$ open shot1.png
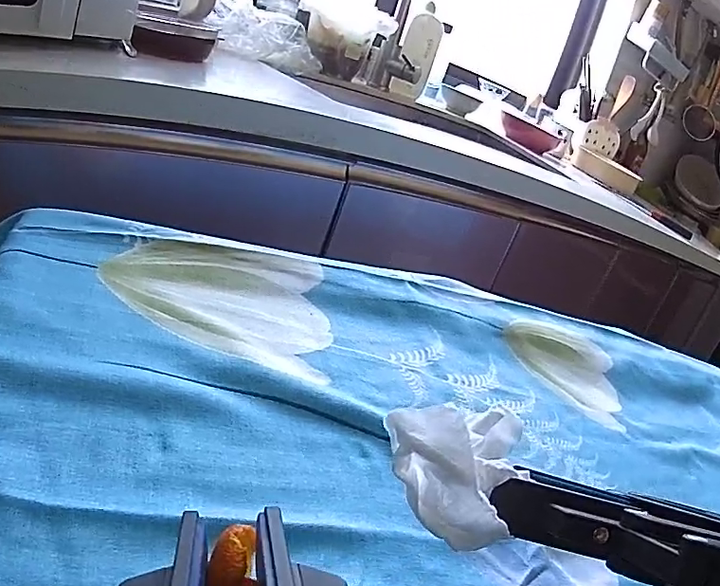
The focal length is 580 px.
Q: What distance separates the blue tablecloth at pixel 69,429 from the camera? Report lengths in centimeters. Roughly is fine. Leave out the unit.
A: 23
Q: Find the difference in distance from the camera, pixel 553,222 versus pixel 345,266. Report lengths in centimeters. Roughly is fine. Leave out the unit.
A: 50
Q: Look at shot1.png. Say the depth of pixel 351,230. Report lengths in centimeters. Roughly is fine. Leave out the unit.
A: 76
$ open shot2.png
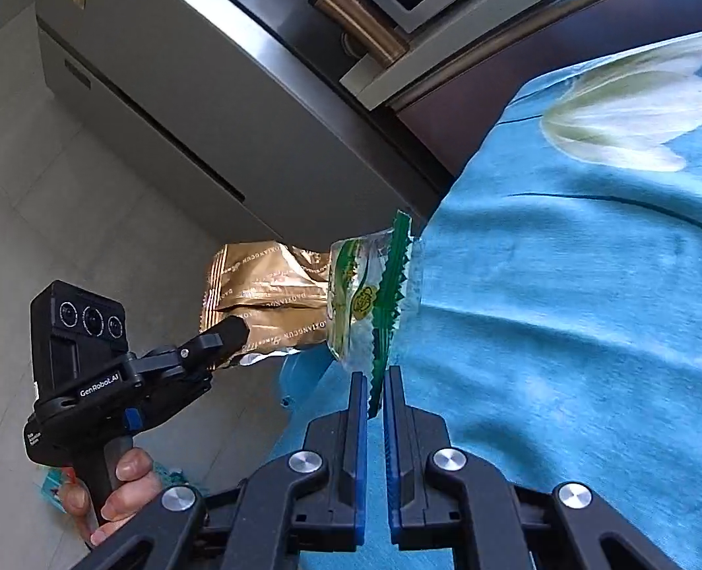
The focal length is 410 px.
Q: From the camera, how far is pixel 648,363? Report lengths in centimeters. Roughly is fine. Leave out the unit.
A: 11
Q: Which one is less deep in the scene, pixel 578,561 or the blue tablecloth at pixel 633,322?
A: pixel 578,561
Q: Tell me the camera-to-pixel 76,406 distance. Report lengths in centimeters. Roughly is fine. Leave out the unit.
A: 15
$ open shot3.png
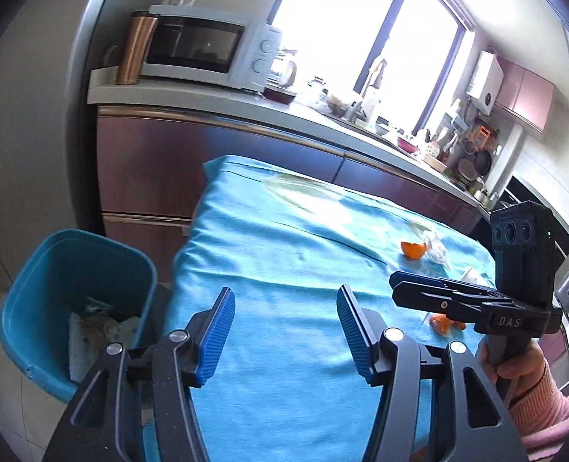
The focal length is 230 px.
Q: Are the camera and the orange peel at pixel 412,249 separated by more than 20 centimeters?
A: yep
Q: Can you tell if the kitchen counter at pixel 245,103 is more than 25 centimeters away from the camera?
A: yep
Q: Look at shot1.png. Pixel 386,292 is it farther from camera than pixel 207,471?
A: yep
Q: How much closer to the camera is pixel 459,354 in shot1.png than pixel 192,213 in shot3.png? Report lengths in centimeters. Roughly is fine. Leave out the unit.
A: 21
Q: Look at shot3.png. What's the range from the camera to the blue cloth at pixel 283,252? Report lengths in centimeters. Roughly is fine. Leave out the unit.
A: 25
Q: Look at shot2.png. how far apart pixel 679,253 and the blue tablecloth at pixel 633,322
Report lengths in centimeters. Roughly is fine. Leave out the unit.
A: 4
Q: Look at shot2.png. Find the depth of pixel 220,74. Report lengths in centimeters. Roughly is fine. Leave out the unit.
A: 63
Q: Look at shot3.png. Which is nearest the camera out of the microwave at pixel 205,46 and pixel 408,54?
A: microwave at pixel 205,46
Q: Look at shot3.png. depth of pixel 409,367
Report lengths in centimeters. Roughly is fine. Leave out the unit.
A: 6
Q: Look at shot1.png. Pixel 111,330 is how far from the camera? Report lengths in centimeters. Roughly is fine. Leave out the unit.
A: 30
